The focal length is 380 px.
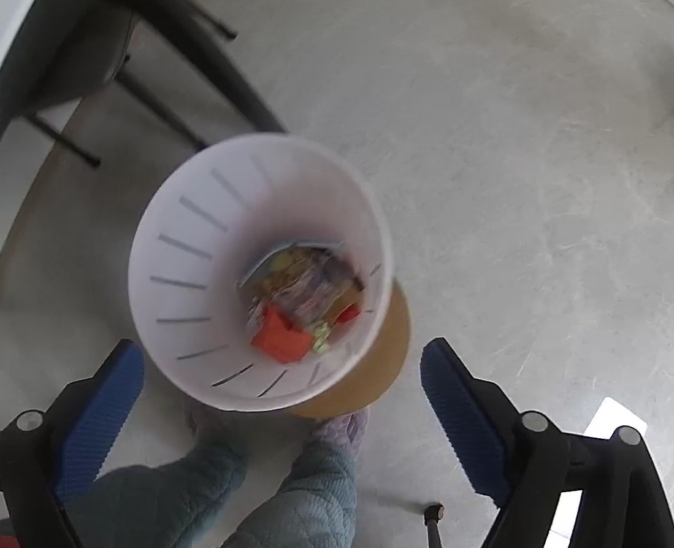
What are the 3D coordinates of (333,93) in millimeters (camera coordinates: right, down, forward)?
(1, -464, 902)

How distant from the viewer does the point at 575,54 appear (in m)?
0.82

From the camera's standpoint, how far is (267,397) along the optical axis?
0.31 metres

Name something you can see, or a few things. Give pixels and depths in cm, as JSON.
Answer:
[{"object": "red snack wrapper", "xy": [280, 339], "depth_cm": 45.9}]

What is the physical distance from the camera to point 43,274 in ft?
3.19

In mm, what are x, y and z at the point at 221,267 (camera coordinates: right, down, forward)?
(-152, -8, 485)

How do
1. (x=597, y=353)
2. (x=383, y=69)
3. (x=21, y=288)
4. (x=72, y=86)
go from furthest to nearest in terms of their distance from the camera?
1. (x=21, y=288)
2. (x=383, y=69)
3. (x=597, y=353)
4. (x=72, y=86)

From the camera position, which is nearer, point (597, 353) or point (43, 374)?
point (597, 353)

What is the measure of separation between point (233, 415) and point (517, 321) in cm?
68.2

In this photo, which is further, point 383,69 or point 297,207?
point 383,69

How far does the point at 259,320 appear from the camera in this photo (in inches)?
19.18

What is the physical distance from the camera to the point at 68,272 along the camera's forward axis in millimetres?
955

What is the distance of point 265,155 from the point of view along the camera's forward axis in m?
0.37

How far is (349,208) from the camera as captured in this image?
37.9 centimetres

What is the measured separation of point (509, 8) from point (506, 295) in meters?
0.86

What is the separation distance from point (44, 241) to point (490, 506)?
1524 millimetres

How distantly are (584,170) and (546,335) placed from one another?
41.8 cm

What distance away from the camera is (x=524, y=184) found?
0.81 meters
